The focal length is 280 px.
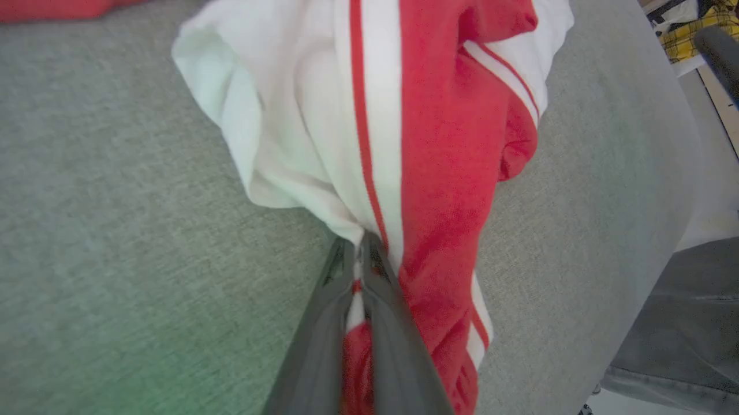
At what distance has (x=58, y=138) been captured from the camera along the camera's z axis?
0.082 meters

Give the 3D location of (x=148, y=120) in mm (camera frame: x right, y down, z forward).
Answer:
(-72, -27, 92)

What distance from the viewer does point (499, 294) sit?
0.140 meters

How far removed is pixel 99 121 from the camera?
8.7 cm

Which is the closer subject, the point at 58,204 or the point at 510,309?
the point at 58,204

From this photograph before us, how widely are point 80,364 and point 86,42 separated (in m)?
0.101

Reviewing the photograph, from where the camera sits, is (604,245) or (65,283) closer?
(65,283)

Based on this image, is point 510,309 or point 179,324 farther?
point 510,309

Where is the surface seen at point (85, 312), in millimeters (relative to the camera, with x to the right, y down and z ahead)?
(-79, 31, 76)

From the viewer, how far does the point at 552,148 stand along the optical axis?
0.176 metres

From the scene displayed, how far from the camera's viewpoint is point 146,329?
0.081 meters

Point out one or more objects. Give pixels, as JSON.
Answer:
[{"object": "garment", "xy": [439, 172]}]

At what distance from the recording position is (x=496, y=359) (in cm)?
13.5

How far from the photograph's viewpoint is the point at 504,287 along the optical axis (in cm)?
14.2

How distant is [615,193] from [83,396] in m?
0.294

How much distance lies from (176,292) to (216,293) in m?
0.011

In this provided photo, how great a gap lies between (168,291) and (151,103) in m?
0.062

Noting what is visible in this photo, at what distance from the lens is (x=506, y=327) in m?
0.140
